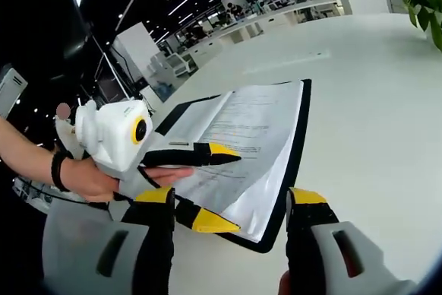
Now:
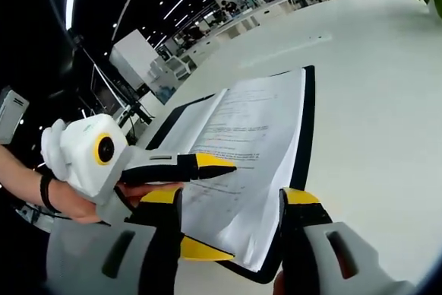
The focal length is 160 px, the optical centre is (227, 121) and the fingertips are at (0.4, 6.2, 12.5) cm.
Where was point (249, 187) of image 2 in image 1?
[252, 173]
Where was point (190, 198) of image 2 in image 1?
[198, 183]
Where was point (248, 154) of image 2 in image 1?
[251, 147]
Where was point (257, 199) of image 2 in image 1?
[259, 183]
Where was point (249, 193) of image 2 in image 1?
[252, 178]
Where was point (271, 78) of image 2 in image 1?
[273, 86]
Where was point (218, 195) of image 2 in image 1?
[224, 179]
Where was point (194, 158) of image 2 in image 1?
[208, 146]
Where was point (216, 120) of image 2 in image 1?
[222, 118]
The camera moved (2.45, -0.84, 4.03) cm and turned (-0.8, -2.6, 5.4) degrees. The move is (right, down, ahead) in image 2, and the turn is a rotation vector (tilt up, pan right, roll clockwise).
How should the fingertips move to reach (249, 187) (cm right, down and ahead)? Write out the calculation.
Same point in image 1: (252, 173)
Lens distortion: too large to triangulate
Depth by eye: about 15.6 cm
Right of the camera: about 2.3 cm
Down from the camera: about 6.9 cm
From the fingertips = (right, down, depth) - fingertips = (2.3, 6.9, 15.6) - (0.4, 6.2, 12.5) = (1.9, 0.7, 3.1) cm
Between the fingers? no
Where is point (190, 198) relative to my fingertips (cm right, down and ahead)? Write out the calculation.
Same point in image 1: (198, 183)
Lens distortion: too large to triangulate
Depth by eye: about 19.2 cm
Right of the camera: about -5.0 cm
Down from the camera: about 10.3 cm
From the fingertips = (right, down, depth) - fingertips = (-5.0, 10.3, 19.2) - (0.4, 6.2, 12.5) = (-5.4, 4.1, 6.7) cm
Between the fingers? no
